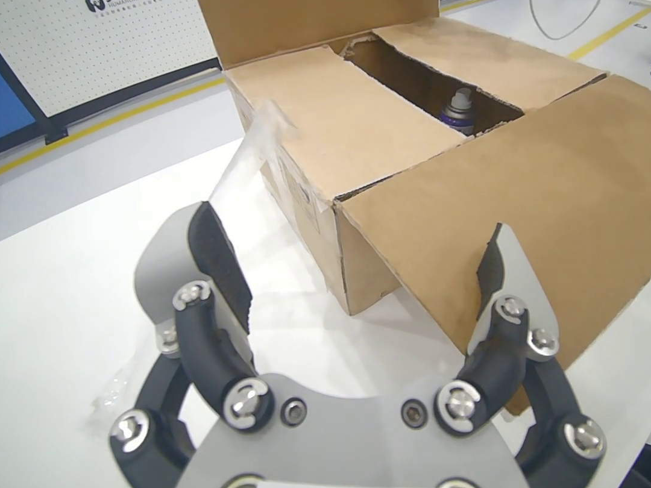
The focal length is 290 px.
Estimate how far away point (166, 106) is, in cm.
185.4
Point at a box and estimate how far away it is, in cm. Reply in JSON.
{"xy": [319, 17], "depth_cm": 31.8}
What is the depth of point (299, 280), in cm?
31.1
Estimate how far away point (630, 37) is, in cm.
254.9
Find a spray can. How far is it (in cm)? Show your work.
Location: (456, 114)
Edges: (441, 112), (473, 112)
Span in pixels = 473 - 441 = 32 px
True span ≈ 3.5 cm
Distance = focal length · true span / span in pixels = 290 · 3.5 / 32 = 31.7 cm
